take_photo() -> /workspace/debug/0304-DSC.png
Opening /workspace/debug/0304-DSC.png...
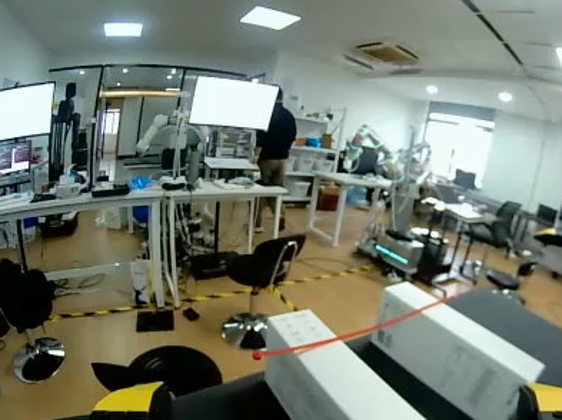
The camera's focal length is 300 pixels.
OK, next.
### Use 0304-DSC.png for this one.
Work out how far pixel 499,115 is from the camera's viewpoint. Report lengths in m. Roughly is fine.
4.4 metres

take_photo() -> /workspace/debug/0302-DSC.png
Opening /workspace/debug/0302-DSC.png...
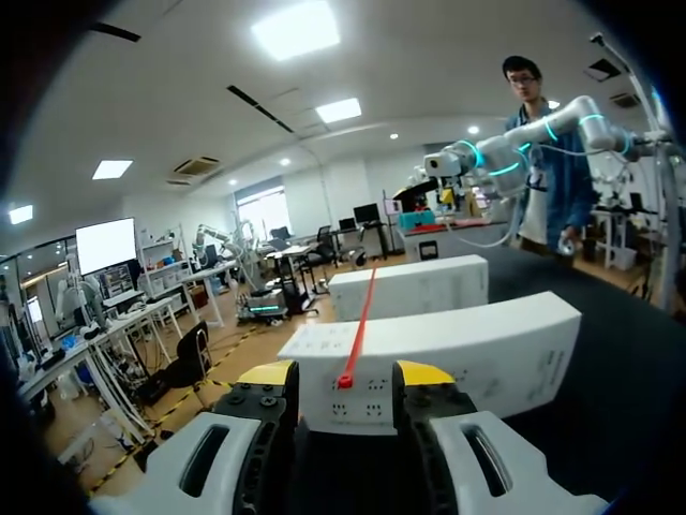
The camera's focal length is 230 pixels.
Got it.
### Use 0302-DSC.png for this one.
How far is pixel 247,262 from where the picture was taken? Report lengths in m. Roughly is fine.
2.7 metres

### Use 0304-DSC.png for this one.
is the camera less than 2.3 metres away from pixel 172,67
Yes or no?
No

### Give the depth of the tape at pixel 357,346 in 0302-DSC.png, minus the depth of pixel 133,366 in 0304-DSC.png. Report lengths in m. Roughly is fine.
-0.6 metres

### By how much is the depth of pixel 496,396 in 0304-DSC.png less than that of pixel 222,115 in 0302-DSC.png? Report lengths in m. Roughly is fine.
1.7 metres

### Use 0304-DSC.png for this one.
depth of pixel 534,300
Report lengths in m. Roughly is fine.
2.3 metres

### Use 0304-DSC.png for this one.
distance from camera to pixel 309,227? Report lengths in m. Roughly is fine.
3.7 metres

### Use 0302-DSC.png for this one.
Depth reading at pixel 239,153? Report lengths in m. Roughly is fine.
3.4 metres

